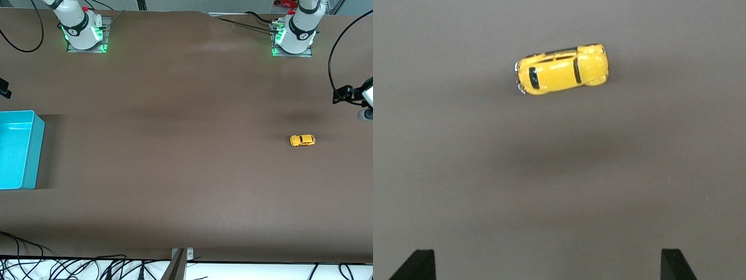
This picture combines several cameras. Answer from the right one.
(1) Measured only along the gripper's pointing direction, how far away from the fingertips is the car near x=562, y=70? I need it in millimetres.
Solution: 274
